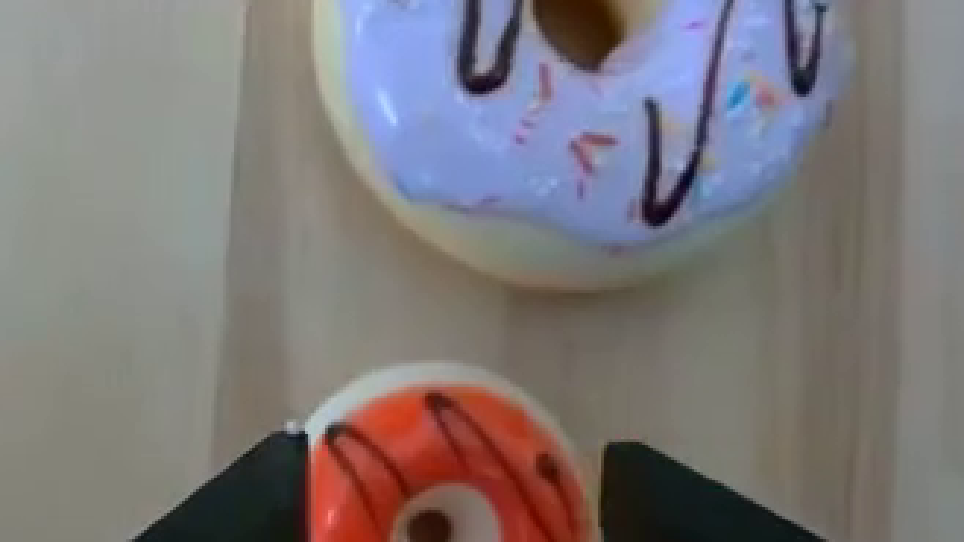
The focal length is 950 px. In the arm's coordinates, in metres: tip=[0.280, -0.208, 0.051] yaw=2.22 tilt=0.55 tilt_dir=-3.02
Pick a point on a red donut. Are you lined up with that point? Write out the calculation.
Red donut: pixel (438, 531)
Going straight down, the gripper lands at: (408, 470)
Gap right in the image ≈ 0.006 m
Gap up in the image ≈ -0.009 m
Image right, in the arm's axes = (cos(yaw), sin(yaw)) = (cos(2.22), sin(2.22)) = (-0.605, 0.797)
Image up, in the arm's axes = (-sin(yaw), cos(yaw)) = (-0.797, -0.605)
Move = gap right * image right + gap up * image up = 0.006 * (-0.605, 0.797) + (-0.009) * (-0.797, -0.605) = (0.004, 0.010) m
New position = tip + move = (0.280, -0.208) + (0.004, 0.010) = (0.284, -0.198) m
Distance to move = sqrt(0.004^2 + 0.010^2) = 0.011 m
Lined up (within 0.02 m)? 0.011 < 0.02, so yes
